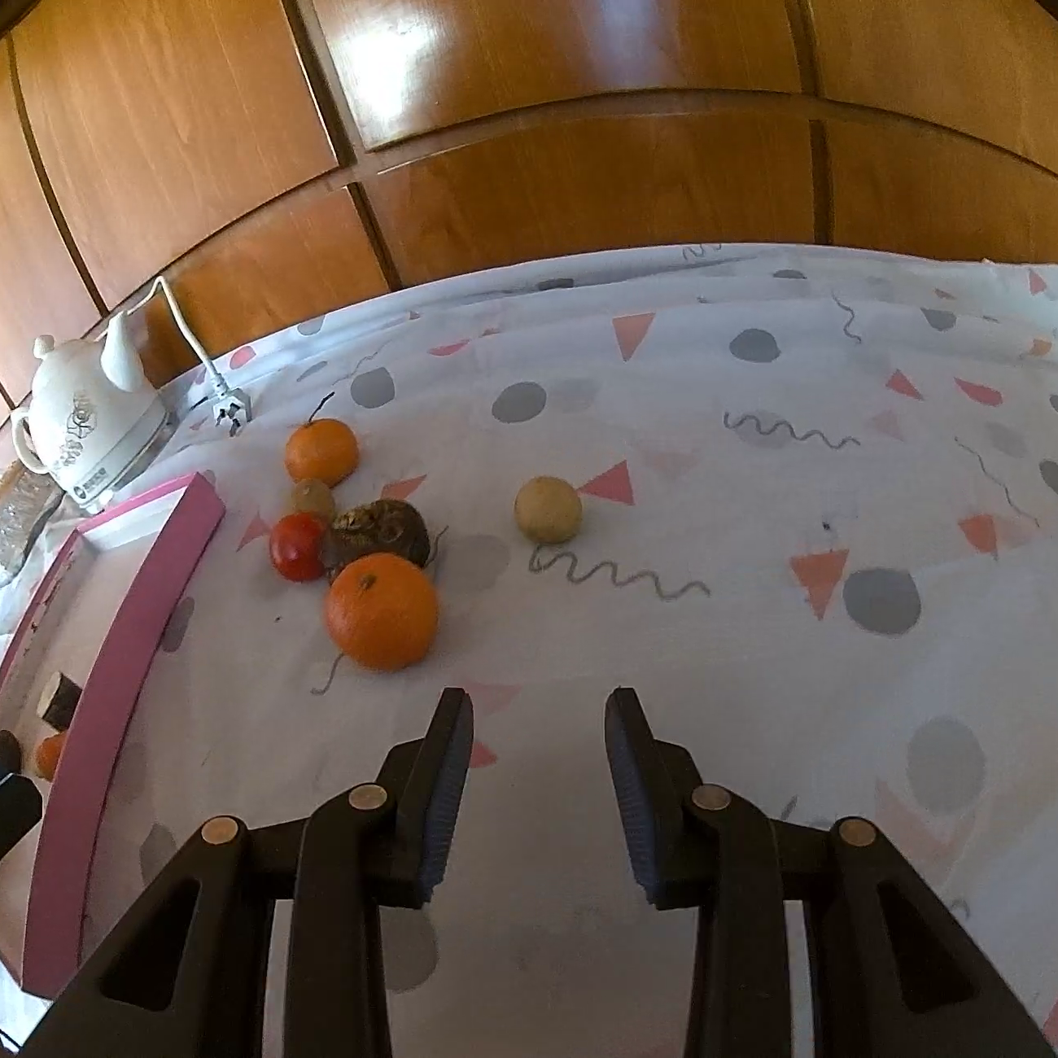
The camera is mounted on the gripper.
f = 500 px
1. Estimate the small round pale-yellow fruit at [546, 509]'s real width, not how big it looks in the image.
1.0 inches.
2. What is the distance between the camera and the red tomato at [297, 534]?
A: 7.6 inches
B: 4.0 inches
A
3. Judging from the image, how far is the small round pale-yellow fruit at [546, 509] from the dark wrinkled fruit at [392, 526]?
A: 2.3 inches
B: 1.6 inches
A
